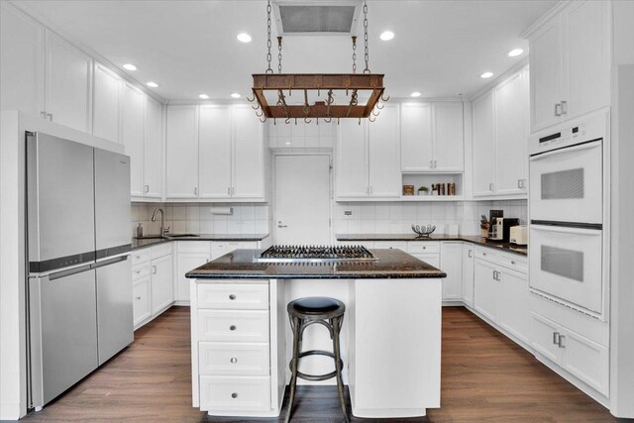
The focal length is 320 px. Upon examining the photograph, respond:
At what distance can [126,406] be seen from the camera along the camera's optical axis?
208 cm

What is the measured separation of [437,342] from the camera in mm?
1874

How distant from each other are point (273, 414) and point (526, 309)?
229 centimetres

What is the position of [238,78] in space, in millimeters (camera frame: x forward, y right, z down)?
(3590, -884, -1490)

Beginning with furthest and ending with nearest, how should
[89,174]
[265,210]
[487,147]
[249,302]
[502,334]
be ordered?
[265,210]
[487,147]
[502,334]
[89,174]
[249,302]

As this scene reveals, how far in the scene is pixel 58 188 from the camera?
2148 mm

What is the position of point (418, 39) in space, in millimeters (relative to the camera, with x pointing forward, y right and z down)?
(2779, 882, -1498)

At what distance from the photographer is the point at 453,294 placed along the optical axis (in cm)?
404

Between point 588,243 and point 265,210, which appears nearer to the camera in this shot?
point 588,243

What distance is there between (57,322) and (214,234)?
2478 mm

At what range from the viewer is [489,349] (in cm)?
290

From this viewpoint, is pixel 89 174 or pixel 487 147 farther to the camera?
pixel 487 147

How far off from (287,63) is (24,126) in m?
2.20

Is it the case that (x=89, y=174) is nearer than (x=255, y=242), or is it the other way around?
(x=89, y=174)

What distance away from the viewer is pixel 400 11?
238 cm

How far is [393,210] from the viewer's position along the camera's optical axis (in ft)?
15.1

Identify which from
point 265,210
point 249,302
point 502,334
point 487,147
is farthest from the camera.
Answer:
point 265,210

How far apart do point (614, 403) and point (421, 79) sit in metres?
3.24

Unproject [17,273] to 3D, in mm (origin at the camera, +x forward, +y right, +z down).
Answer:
(1943, -1821, 379)

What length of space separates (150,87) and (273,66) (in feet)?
5.55

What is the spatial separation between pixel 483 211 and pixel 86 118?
15.4 feet

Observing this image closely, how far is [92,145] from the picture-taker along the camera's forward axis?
254cm

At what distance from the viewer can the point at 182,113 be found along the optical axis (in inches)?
171
